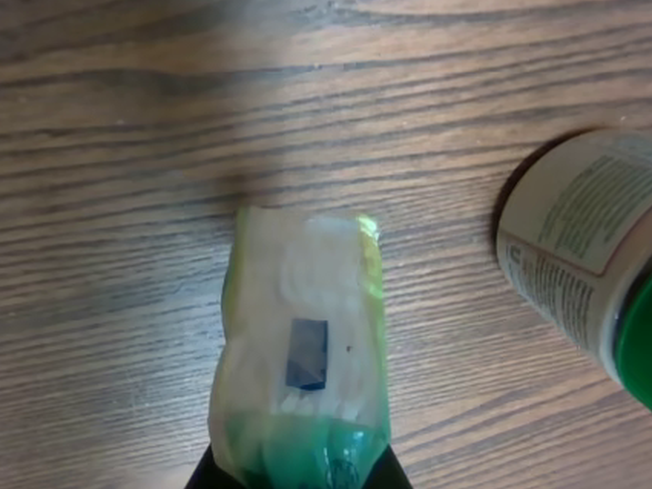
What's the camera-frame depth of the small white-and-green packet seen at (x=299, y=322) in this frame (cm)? 7.7 centimetres.
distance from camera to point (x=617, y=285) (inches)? 5.1 inches.
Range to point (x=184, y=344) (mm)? 176 millimetres.
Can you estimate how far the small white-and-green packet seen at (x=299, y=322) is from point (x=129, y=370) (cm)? 12.5 centimetres.
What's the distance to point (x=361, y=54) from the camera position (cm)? 14.7 centimetres.
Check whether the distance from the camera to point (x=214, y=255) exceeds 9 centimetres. Yes.
